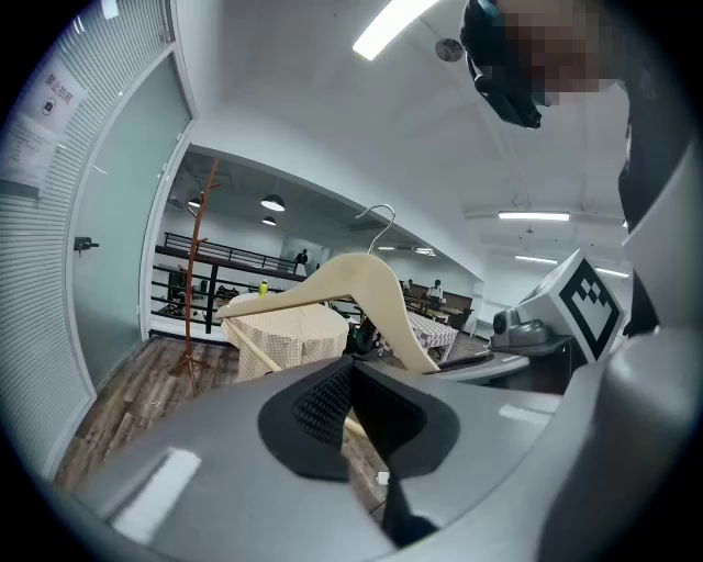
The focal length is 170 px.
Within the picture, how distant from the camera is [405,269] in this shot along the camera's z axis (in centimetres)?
803.9

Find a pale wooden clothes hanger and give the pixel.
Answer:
[357,280]

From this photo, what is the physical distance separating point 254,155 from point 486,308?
782.9 centimetres

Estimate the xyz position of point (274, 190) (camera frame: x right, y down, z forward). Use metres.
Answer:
(-2.901, -3.302, 5.462)

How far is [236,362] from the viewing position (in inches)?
57.70

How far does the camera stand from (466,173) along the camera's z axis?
265.4 centimetres

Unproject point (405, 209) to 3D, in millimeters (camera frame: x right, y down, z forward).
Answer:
(998, -1274, 2833)

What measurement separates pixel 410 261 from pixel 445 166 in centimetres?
551.5

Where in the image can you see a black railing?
(220, 254)

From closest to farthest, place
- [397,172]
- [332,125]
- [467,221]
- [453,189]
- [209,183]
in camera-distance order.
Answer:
[209,183], [332,125], [397,172], [453,189], [467,221]

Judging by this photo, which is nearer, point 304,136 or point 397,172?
point 304,136

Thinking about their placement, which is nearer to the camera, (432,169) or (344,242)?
(432,169)

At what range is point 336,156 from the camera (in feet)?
6.742

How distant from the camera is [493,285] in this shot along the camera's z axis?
516.7 centimetres

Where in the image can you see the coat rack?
(190, 263)

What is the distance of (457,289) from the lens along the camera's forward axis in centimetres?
619.8

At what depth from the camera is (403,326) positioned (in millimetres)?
142

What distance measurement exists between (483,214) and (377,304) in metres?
5.151

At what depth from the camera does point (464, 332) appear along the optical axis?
5773 millimetres

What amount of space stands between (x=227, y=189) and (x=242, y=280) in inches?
158.22
